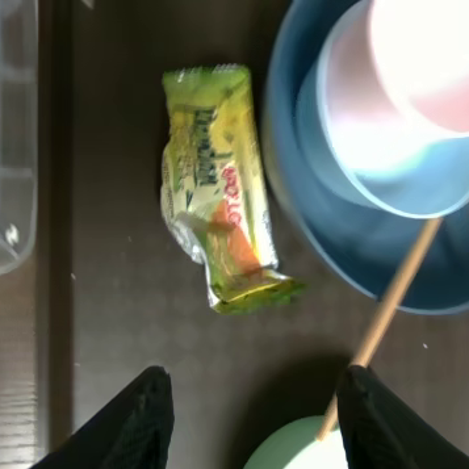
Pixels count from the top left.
How far away from the fingertips is the yellow-green snack wrapper? Tell me briefly.
Answer:
My estimate: 13.4 cm.
